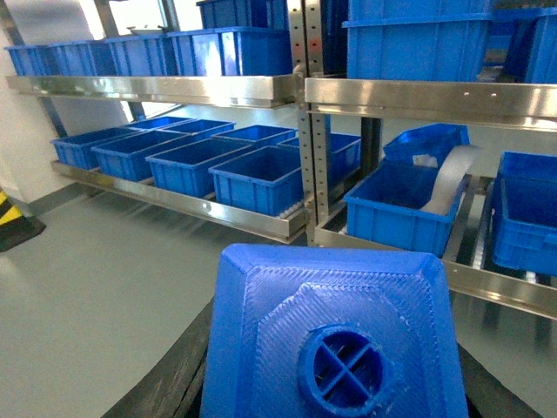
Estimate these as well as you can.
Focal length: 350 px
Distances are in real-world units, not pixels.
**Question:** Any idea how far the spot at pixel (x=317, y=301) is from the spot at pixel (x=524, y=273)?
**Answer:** Approximately 1298 mm.

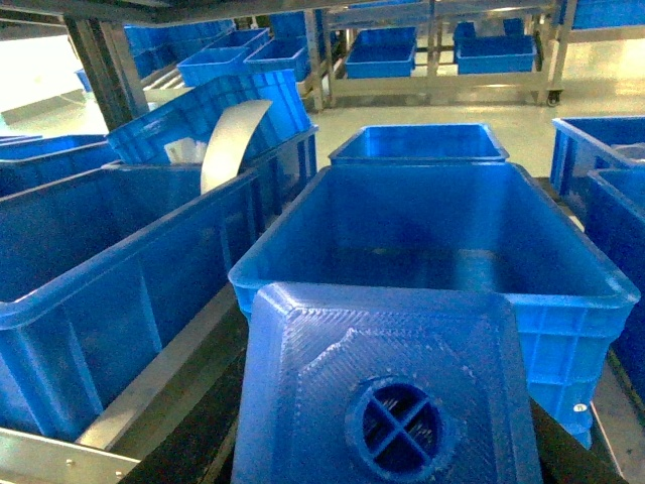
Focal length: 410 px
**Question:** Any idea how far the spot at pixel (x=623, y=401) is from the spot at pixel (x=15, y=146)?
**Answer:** Approximately 1578 mm.

